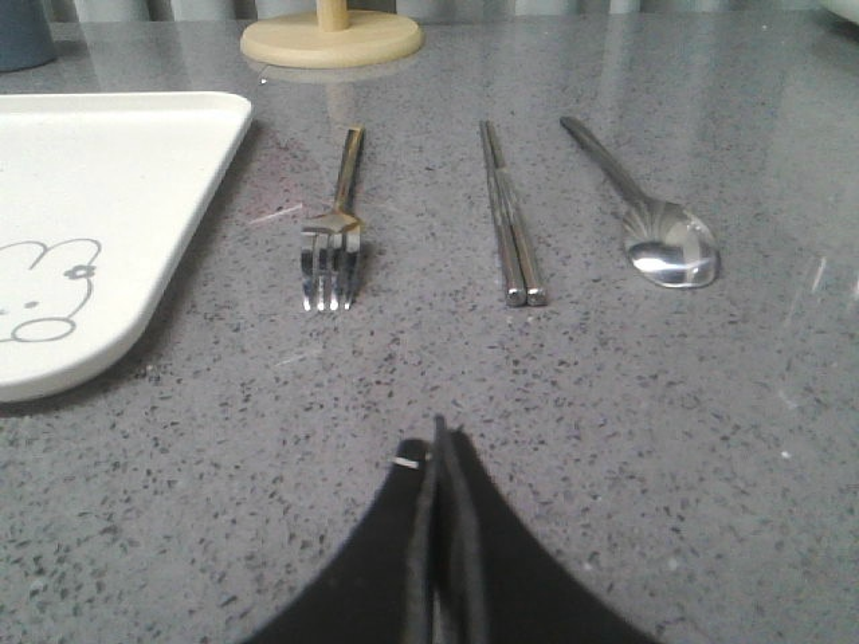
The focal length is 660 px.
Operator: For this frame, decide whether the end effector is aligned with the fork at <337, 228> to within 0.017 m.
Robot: No
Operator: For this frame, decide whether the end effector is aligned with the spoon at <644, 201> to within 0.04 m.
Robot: No
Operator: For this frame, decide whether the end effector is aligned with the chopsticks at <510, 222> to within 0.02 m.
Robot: No
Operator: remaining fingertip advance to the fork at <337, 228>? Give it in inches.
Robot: 6.3 in
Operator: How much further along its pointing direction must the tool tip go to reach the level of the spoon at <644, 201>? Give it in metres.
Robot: 0.205 m
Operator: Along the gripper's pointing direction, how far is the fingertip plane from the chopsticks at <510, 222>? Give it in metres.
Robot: 0.182 m
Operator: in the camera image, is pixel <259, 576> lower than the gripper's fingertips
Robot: Yes
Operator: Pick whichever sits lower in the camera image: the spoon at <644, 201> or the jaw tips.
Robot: The jaw tips
